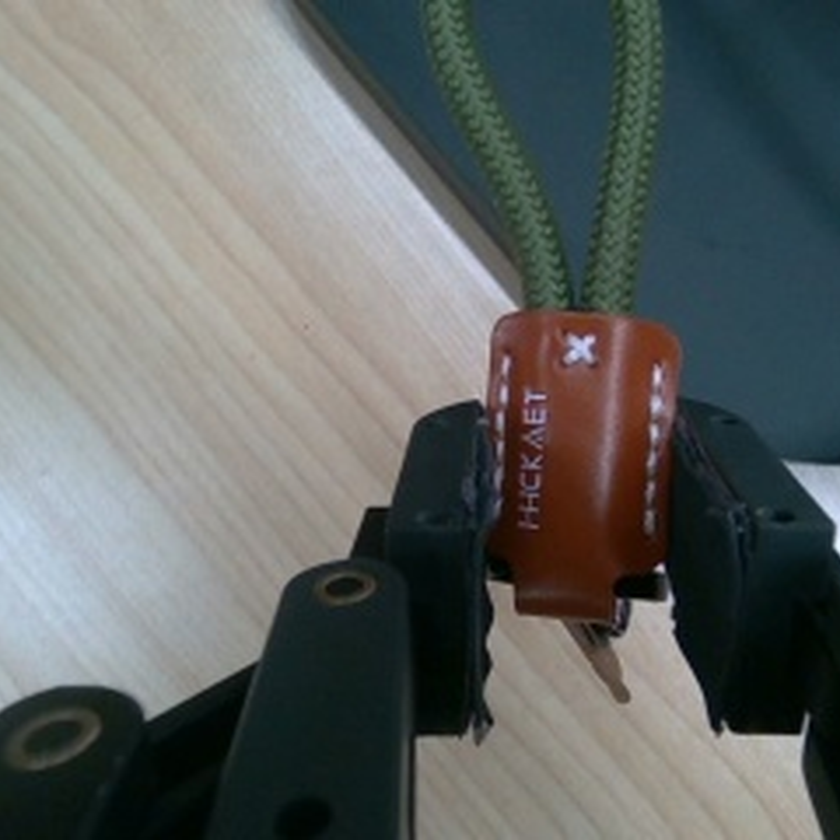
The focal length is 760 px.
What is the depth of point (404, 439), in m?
0.228
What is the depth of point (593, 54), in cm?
23.8
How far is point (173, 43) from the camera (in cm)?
23.8
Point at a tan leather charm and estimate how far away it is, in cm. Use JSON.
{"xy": [586, 365], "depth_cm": 9.2}
